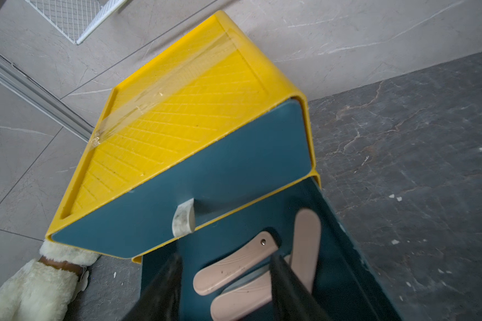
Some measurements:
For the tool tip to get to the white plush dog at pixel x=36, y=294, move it 33.8 cm left, 26.0 cm down and 12.5 cm forward.
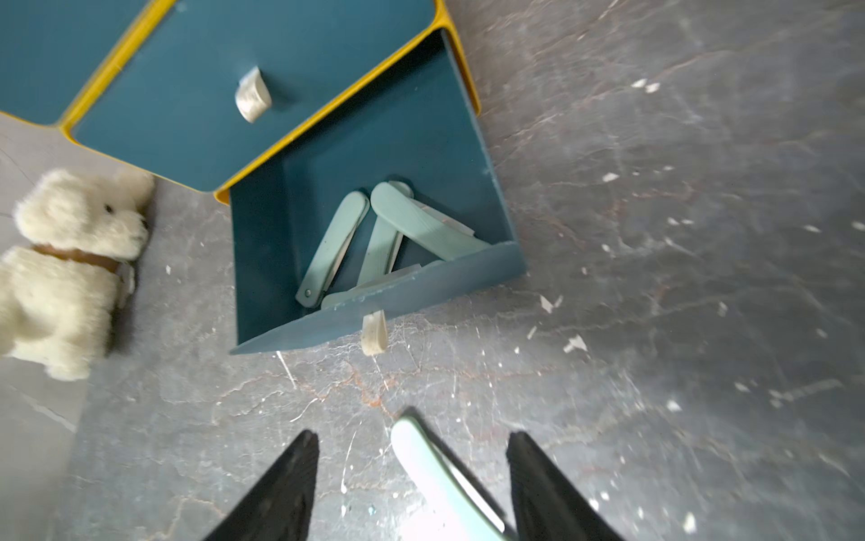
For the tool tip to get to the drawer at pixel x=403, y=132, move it 1.2 cm left, 7.3 cm up and 19.5 cm forward.
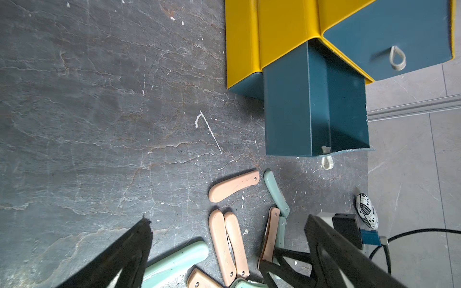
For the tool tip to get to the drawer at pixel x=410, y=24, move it 15.6 cm right, 10.7 cm up and 10.2 cm forward.
